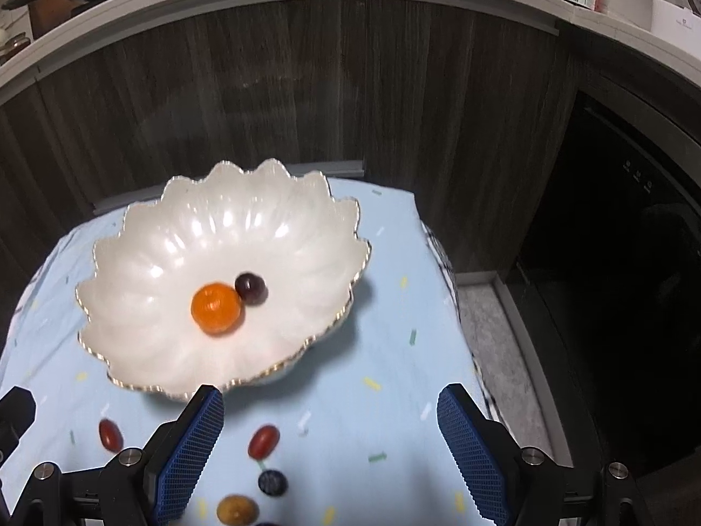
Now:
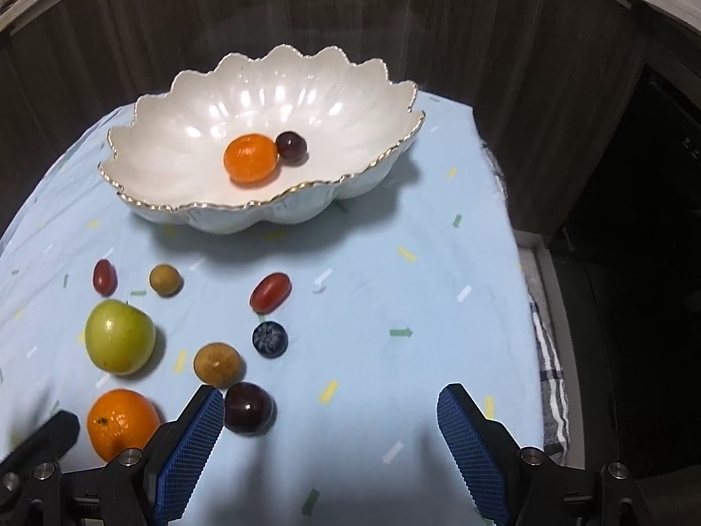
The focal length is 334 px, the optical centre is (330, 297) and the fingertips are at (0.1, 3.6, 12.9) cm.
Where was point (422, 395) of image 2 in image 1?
[403, 504]
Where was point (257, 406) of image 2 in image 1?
out of view
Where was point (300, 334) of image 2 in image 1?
[295, 474]
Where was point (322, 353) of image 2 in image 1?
[317, 487]
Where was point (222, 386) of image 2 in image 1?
out of view
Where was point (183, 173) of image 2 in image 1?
[154, 320]
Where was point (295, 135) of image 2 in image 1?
[253, 276]
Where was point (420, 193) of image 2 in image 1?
[376, 314]
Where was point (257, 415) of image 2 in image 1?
out of view
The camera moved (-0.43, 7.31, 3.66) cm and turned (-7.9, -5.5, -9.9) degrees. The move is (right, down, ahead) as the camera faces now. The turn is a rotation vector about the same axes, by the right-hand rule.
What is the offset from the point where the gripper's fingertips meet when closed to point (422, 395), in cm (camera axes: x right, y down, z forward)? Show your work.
Same point in image 1: (403, 504)
Lens distortion: too large to triangulate
Estimated depth ≈ 18.3 cm
Right of the camera ≈ 5.4 cm
Down from the camera ≈ 5.6 cm
Offset = (right, down, depth) - fingertips = (5.4, 5.6, 18.3) - (0.1, 3.6, 12.9) = (5.3, 2.0, 5.4) cm
Between the fingers? no
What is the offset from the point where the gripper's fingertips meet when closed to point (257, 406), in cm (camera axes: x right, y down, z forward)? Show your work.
Same point in image 1: out of view, so can't triangulate
Estimated depth ≈ 16.4 cm
Right of the camera ≈ -3.8 cm
Down from the camera ≈ 5.6 cm
Offset = (right, down, depth) - fingertips = (-3.8, 5.6, 16.4) - (0.1, 3.6, 12.9) = (-3.9, 2.0, 3.5) cm
Between the fingers? no
